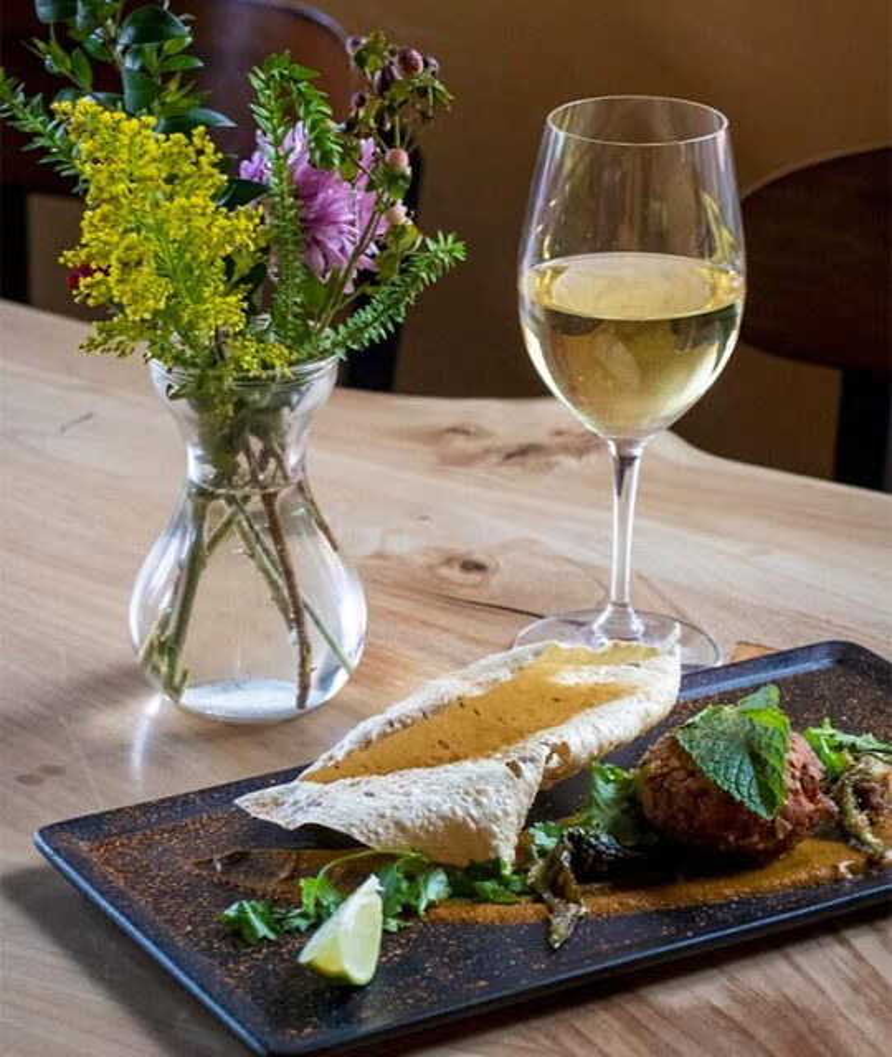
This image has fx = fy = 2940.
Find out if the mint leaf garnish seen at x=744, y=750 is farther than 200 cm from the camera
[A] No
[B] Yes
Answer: [A]
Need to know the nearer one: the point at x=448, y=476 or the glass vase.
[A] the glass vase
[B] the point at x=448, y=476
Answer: [A]
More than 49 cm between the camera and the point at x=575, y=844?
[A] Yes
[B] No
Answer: [A]
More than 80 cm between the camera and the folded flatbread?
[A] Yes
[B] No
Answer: [A]
